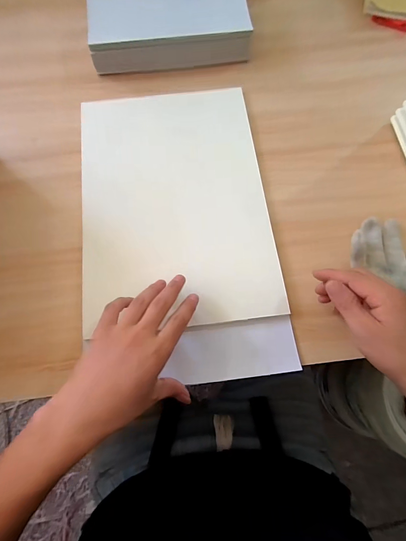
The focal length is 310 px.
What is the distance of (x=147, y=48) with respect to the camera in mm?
490

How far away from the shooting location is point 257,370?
14.72 inches

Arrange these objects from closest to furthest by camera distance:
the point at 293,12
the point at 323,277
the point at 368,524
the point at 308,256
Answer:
the point at 323,277
the point at 308,256
the point at 293,12
the point at 368,524

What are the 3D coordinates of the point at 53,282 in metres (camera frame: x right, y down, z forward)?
(-0.205, 0.017, 0.415)

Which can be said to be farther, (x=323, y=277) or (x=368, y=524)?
(x=368, y=524)

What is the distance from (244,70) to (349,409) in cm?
86.7

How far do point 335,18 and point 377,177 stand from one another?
323 mm

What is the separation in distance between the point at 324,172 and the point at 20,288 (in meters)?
0.467

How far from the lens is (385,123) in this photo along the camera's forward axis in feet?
1.570

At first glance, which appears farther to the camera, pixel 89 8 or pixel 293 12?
pixel 293 12

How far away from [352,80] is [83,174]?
466 mm

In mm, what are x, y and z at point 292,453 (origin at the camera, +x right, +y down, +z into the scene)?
(134, 275, 474)

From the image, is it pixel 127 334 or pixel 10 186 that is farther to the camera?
pixel 10 186

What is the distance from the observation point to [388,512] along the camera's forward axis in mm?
1014

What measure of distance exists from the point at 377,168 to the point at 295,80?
20.3cm

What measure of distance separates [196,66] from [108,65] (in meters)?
0.148

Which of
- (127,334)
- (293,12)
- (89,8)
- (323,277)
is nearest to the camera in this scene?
(127,334)

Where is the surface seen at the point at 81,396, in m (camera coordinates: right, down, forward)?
(-0.105, 0.109, 0.266)

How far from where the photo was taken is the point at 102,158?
441 mm

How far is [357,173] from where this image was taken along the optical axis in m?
0.466

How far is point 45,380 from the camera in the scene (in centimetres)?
37.1

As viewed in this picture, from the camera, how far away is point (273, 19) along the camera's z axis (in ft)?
1.778

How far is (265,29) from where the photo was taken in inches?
21.17
